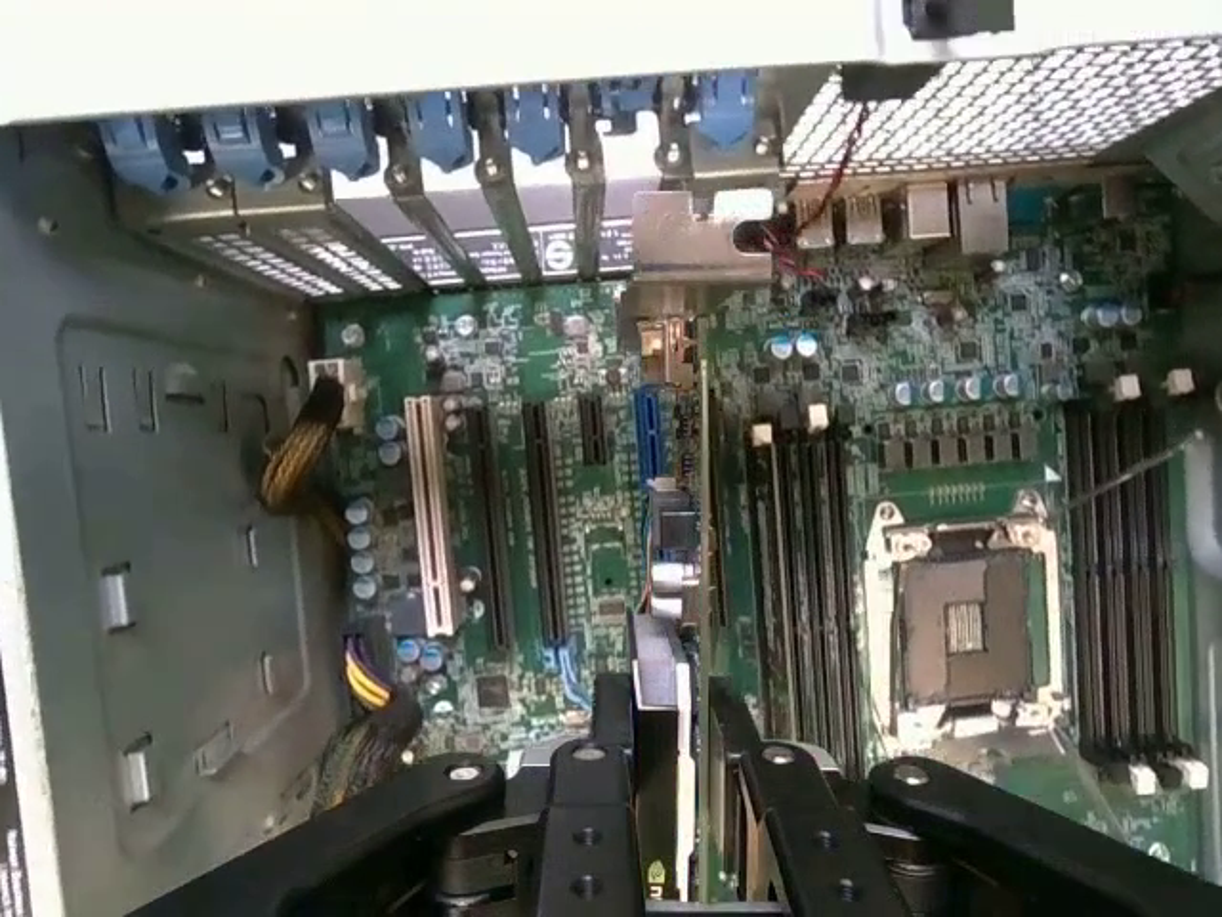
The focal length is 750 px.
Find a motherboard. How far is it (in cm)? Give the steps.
Pixel: (909, 425)
Edges: (346, 549), (1184, 524)
Apparent size = √((1184 - 346)² + (549 - 524)²) = 838 px
Actual size ≈ 31.9 cm
Depth = focal length · actual size / apparent size = 750 · 31.9 / 838 = 28.6 cm
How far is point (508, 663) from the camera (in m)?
0.283
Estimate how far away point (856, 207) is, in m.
0.262
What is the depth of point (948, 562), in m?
0.284
